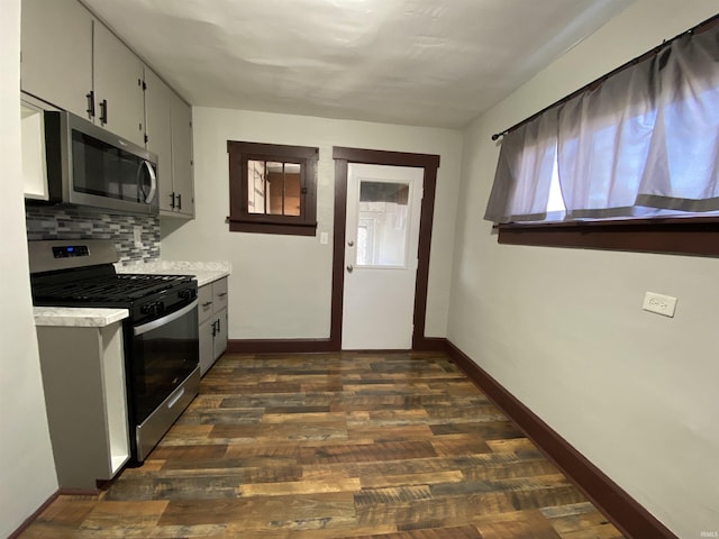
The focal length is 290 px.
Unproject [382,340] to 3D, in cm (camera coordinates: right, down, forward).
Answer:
(26, 80, 324)

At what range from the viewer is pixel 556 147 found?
5.72 feet

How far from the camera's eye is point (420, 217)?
3121mm

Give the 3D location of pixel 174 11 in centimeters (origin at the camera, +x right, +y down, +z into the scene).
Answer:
(-97, -135, 153)

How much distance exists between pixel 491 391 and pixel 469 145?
2323 mm

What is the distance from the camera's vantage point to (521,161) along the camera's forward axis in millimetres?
2062

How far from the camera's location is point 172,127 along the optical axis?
2387mm

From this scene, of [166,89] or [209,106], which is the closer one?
[166,89]

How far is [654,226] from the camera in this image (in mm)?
1252

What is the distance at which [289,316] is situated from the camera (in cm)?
309

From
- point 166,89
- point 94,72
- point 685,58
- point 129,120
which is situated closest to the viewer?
point 685,58

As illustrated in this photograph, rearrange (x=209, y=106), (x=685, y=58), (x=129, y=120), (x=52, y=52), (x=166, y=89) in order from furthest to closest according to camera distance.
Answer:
1. (x=209, y=106)
2. (x=166, y=89)
3. (x=129, y=120)
4. (x=52, y=52)
5. (x=685, y=58)

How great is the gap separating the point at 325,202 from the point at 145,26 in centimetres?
173

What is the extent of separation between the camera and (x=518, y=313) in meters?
2.12

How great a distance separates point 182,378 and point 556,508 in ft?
7.40

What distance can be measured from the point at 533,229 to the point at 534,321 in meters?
0.62

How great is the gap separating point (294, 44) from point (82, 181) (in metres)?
1.36

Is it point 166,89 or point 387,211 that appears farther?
point 387,211

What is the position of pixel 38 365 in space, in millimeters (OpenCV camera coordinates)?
(-1402, 420, 1270)

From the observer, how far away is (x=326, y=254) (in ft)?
9.97

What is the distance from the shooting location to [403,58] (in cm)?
184

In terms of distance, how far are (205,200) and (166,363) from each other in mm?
1693

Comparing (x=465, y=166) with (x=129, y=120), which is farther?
(x=465, y=166)
